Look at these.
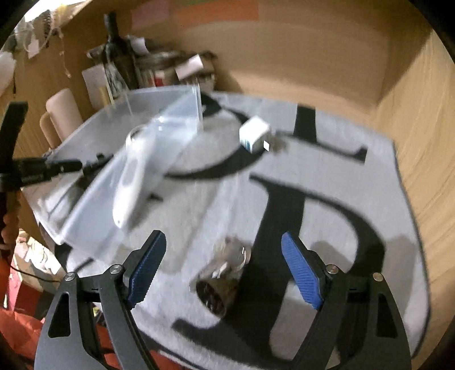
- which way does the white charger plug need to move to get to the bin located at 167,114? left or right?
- left
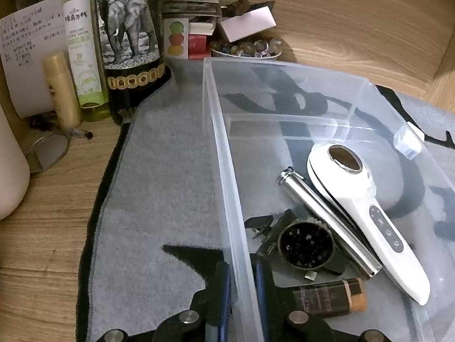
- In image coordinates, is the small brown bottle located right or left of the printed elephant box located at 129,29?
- right
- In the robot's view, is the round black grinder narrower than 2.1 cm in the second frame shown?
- no
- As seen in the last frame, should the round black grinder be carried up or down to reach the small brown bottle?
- down
